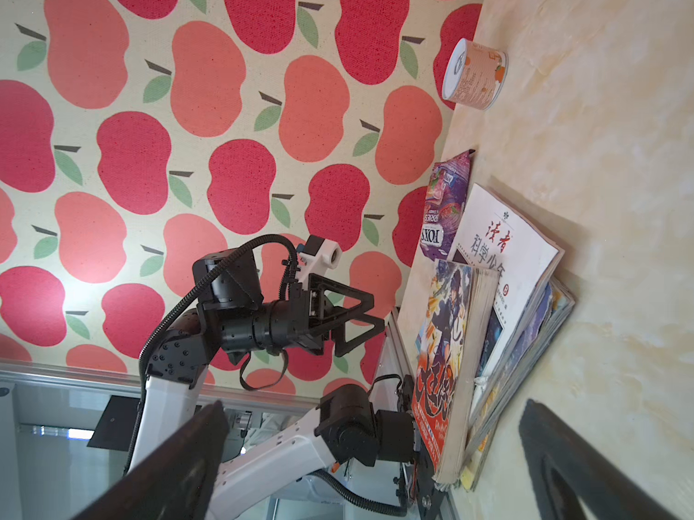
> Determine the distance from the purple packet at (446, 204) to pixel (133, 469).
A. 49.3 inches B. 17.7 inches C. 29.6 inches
B
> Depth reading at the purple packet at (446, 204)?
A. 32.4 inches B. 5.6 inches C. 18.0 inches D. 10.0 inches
C
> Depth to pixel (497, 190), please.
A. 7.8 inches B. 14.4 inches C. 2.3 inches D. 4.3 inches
B
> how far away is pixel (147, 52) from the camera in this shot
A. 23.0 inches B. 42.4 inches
A
